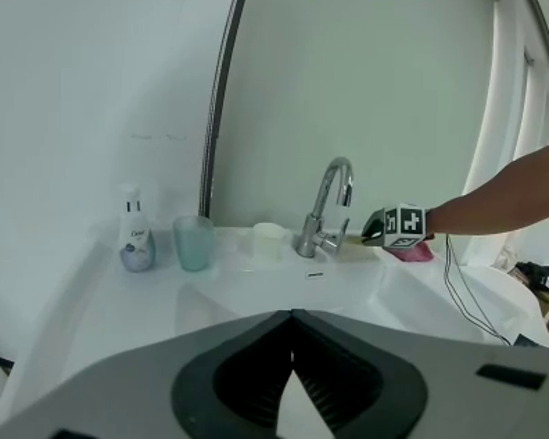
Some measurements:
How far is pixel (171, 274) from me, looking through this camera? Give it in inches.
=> 15.4 inches
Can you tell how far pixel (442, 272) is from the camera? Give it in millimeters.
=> 564 millimeters
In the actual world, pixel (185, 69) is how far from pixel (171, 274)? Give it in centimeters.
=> 40.5 centimeters
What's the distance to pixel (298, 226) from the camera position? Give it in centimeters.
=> 76.3 centimeters
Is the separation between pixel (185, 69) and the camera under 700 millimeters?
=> Yes
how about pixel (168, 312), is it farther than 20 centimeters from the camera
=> Yes
